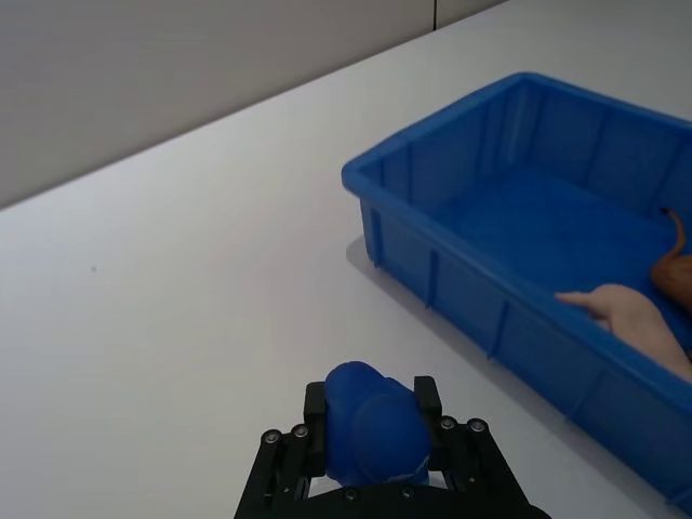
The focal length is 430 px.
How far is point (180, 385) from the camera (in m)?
0.24
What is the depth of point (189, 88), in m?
0.44
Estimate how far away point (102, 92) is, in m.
0.39
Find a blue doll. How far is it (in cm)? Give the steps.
Pixel: (370, 423)
Endpoints: (325, 424), (426, 421)
Size in pixels = sqrt((426 - 325)^2 + (424 - 421)^2) = 101 px
Physical size ≈ 3.5 cm
Distance from the camera = focal length * physical size / size in pixels = 430 * 3.5 / 101 = 14.9 cm
